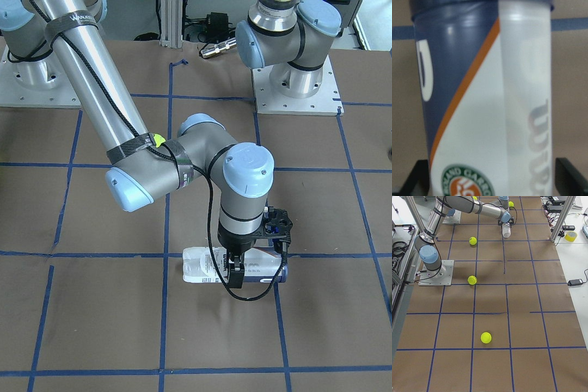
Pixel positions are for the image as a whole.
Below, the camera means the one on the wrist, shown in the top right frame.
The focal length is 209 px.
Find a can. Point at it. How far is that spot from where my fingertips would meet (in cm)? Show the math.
Where the fingertips would meet: at (490, 163), depth ≈ 16.0 cm
Can: at (479, 115), depth ≈ 9.0 cm
Forward = object depth - fingertip depth = 9.0 - 16.0 = -7.0 cm
Right of the fingertips ≈ -1.0 cm
Down from the fingertips ≈ -4.6 cm
Straight-line distance = √(forward² + right² + down²) = √((-7.0)² + (-1.0)² + (-4.6)²) = 8.4 cm
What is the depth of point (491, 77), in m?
0.09
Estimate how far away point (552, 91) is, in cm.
17.6
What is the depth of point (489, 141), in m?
0.09
